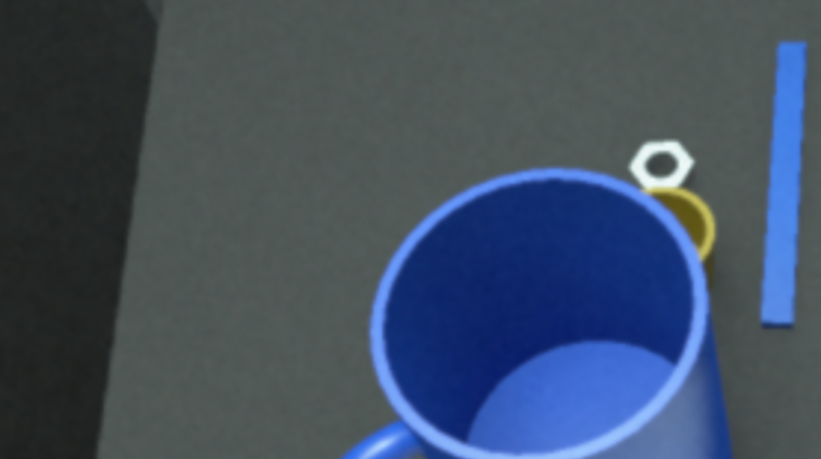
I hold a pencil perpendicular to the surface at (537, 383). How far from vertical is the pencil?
0°.
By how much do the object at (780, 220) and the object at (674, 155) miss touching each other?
2.7 cm.
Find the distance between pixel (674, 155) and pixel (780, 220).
4.5 cm.
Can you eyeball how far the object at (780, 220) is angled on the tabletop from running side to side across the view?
77°.
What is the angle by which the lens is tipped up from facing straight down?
38°.
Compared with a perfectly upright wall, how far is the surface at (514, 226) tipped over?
0°.
